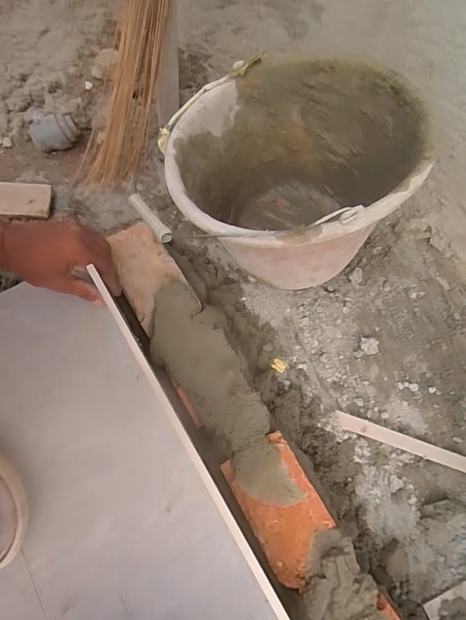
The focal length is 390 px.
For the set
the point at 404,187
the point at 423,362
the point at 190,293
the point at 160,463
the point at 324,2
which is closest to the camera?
the point at 404,187

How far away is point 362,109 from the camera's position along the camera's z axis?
19.11 inches

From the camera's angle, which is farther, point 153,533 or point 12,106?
point 12,106

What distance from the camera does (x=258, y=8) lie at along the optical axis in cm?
69.9

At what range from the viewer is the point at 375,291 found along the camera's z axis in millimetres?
579

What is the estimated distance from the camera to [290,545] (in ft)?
1.260

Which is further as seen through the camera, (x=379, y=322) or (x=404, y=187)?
(x=379, y=322)

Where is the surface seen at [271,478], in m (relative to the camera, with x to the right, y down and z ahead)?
(0.040, 0.178, 0.407)

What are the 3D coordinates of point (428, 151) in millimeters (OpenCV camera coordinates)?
(199, -161, 392)

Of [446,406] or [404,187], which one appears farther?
[446,406]

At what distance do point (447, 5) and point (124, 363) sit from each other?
561 millimetres

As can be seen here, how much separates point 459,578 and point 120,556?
0.384 metres

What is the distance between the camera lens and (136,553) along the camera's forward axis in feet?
1.293

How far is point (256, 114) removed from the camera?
0.520 meters

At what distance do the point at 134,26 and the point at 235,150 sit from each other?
0.735 feet

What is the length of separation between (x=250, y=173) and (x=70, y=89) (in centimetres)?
38.6

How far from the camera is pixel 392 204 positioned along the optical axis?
1.222ft

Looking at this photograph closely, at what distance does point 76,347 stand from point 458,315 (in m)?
0.529

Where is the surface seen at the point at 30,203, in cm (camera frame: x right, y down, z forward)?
(-32.0, -16.8, 61.0)

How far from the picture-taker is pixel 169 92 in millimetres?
629

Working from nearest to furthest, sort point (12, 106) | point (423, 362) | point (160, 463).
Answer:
point (160, 463) → point (423, 362) → point (12, 106)

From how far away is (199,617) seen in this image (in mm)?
374

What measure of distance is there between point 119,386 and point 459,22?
1.888ft
